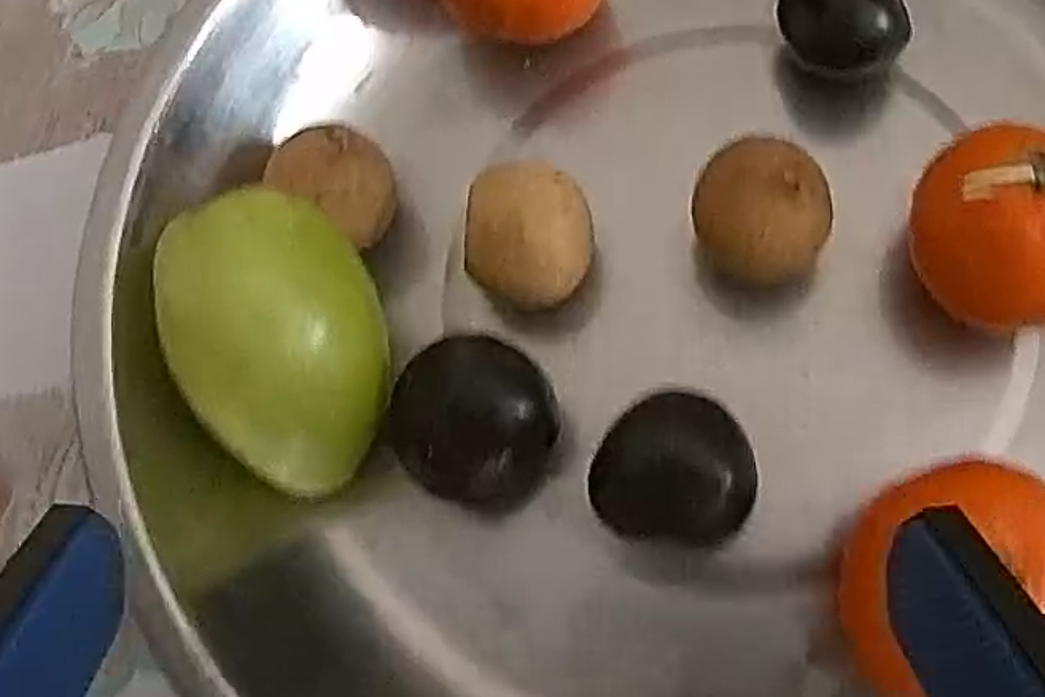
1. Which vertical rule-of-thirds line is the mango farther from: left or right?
right
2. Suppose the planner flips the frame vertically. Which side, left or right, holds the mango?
left
